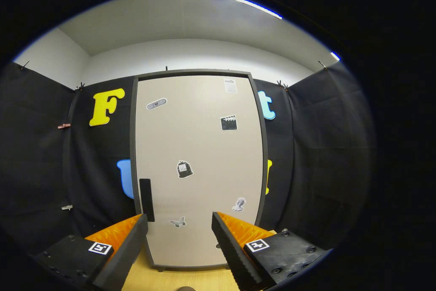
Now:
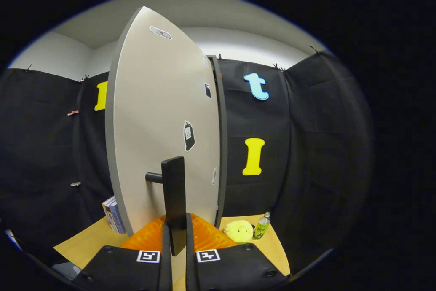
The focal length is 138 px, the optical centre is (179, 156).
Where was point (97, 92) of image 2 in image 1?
[94, 105]
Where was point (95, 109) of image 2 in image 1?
[90, 123]
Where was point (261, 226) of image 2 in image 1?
hidden
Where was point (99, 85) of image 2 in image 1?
[95, 96]
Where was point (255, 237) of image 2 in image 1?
hidden
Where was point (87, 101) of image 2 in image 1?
[81, 113]
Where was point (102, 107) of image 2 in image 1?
[99, 123]
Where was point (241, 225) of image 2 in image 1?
hidden
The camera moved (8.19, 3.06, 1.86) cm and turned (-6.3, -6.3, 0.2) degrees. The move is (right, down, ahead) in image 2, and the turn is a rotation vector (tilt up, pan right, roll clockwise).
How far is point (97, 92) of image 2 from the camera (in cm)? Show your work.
In image 1: (94, 105)
Lens distortion: too large to triangulate
Depth by eye ~ 83.5 cm
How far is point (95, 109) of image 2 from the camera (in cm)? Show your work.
In image 1: (90, 123)
Lens distortion: too large to triangulate
Depth by eye ~ 85.7 cm
